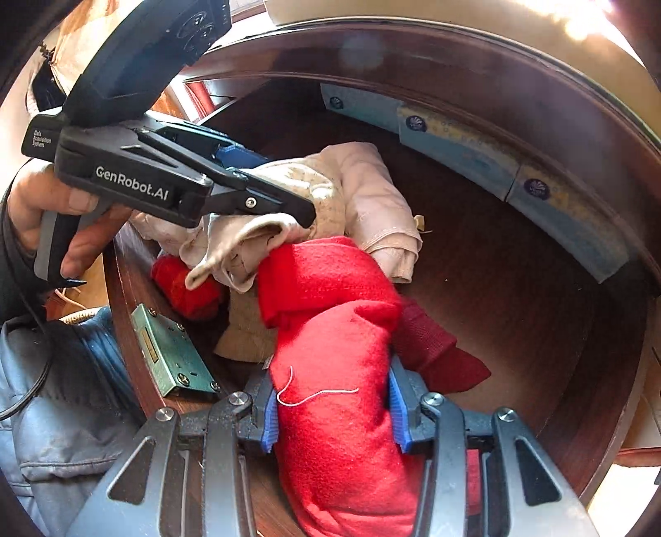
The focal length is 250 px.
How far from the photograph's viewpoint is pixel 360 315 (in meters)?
0.096

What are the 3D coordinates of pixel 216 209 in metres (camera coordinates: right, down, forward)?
(-0.052, -0.033, 0.098)

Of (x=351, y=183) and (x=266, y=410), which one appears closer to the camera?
(x=266, y=410)

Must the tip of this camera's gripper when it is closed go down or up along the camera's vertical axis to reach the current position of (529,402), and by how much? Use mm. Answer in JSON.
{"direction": "down", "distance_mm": 30}

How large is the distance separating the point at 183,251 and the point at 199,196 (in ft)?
0.188

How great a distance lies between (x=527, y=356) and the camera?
111 millimetres

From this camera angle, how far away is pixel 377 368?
85 millimetres

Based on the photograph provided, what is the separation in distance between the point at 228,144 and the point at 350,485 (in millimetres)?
185

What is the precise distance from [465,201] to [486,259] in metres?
0.049

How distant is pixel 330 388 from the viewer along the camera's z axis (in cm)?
7.8

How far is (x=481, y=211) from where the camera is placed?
15.4 centimetres

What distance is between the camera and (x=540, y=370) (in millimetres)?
106

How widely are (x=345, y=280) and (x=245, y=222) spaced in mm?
52

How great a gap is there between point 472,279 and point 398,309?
6.7cm

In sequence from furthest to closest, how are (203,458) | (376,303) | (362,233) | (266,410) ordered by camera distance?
(362,233)
(376,303)
(266,410)
(203,458)

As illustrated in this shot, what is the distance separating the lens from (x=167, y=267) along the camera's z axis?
0.138 metres

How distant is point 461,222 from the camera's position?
15.3cm

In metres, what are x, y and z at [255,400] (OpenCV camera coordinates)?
(-0.027, 0.039, 0.076)

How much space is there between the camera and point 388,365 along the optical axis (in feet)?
0.302

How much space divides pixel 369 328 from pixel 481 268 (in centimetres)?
9.4

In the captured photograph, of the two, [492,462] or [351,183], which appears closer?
[492,462]

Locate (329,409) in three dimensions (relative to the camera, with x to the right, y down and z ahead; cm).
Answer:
(-0.2, 4.0, 7.5)

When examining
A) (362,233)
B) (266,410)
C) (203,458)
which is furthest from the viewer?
(362,233)

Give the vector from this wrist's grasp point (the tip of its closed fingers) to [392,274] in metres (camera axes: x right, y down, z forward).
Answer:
(0.030, -0.042, 0.006)

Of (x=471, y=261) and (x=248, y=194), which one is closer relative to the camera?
(x=248, y=194)

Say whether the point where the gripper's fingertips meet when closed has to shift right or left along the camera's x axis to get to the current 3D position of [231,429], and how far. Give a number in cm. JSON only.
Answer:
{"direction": "left", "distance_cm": 3.1}

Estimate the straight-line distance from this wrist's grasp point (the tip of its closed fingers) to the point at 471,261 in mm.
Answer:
100
